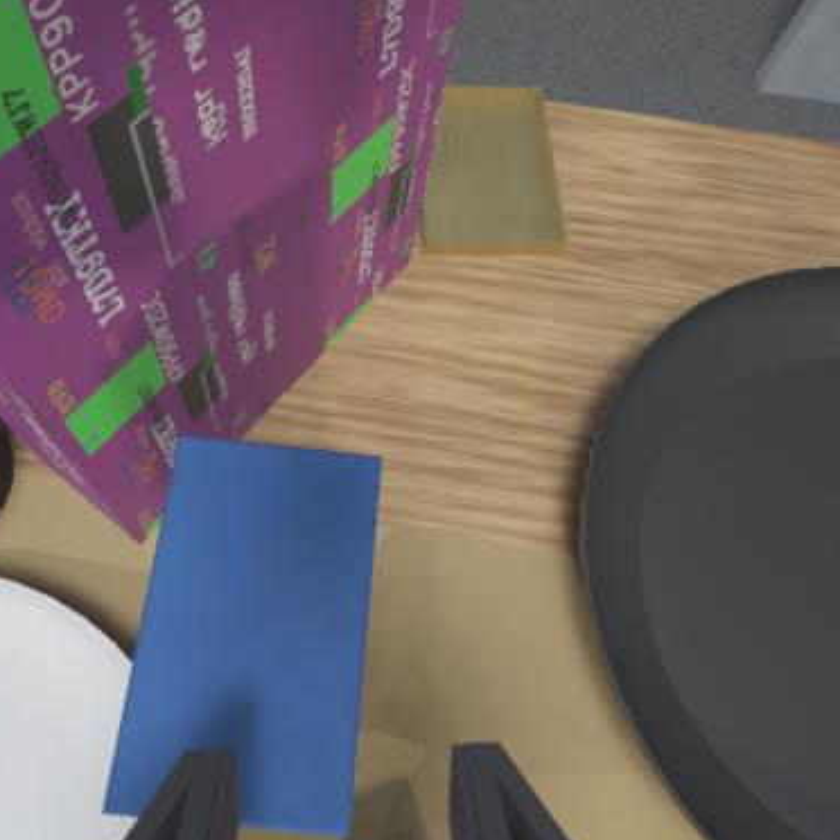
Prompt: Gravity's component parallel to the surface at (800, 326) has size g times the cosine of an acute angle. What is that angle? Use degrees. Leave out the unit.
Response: 63

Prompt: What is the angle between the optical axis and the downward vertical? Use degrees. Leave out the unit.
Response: 24

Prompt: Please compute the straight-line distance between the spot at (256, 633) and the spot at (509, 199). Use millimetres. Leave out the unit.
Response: 276

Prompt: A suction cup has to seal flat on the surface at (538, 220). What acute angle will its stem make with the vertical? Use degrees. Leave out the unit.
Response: 0

